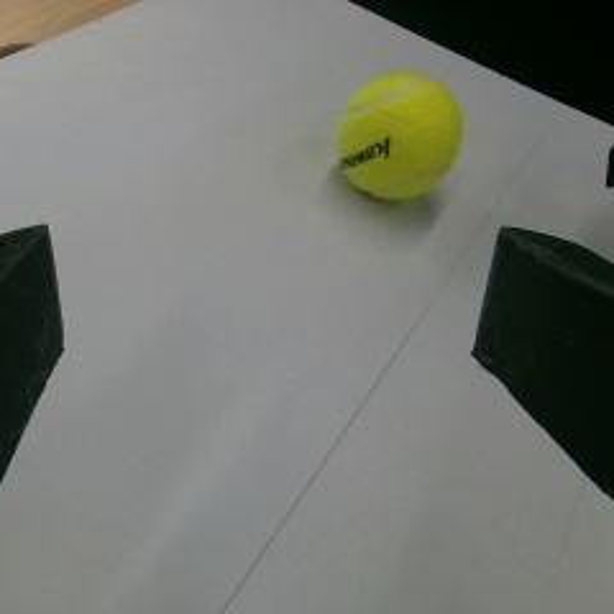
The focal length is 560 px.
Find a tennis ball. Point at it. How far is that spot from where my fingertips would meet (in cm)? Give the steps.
Where the fingertips would meet: at (259, 282), depth ≈ 10.8 cm
Tennis ball: at (400, 131), depth ≈ 27.7 cm
Forward = object depth − fingertip depth = 27.7 − 10.8 = 16.9 cm
Right of the fingertips ≈ 7.8 cm
Down from the fingertips ≈ -8.3 cm
Straight-line distance = √(forward² + right² + down²) = √(16.9² + 7.8² + (-8.3)²) = 20.4 cm
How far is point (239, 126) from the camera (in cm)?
34.6
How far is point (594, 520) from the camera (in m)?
0.222
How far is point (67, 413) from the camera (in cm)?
21.4
